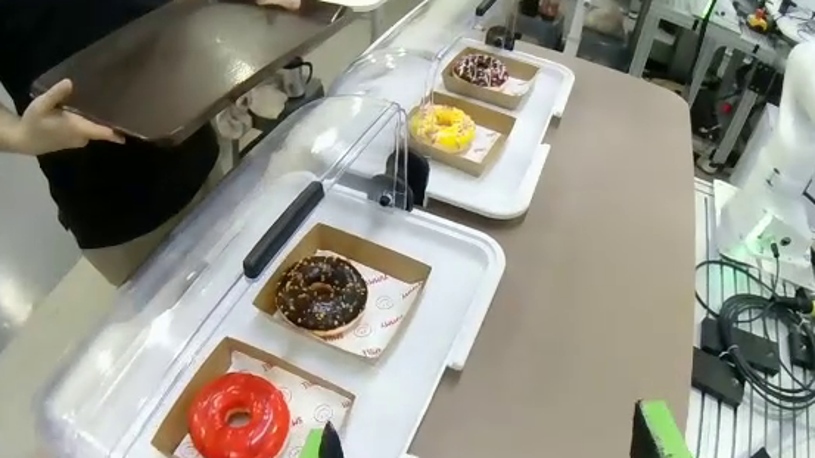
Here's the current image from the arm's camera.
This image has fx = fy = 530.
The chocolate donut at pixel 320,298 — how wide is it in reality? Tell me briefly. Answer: Maybe 0.088 metres.
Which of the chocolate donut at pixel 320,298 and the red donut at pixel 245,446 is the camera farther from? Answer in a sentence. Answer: The chocolate donut is more distant.
